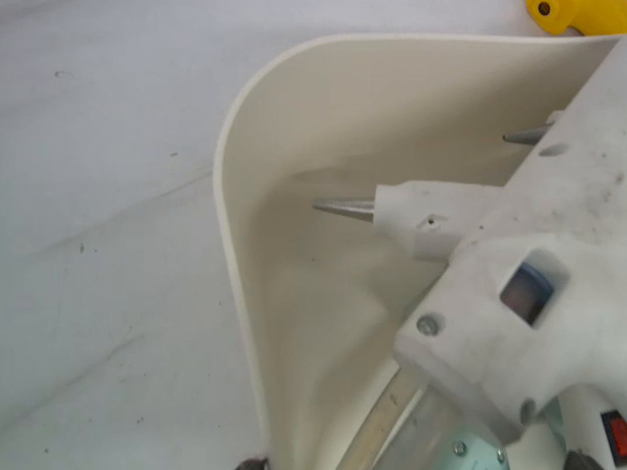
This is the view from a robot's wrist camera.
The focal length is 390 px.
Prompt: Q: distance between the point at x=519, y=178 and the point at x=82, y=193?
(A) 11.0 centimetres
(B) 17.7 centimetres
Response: B

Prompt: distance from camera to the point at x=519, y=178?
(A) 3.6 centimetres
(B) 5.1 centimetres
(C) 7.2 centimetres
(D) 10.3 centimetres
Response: D

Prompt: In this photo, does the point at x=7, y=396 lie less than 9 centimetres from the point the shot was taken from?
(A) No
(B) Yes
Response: A

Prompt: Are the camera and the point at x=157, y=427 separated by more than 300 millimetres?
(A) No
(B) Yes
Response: A

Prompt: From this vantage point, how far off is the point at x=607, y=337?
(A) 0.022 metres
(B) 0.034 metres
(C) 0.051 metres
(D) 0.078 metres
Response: D

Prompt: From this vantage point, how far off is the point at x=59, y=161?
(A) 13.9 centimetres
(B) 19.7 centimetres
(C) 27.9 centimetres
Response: B

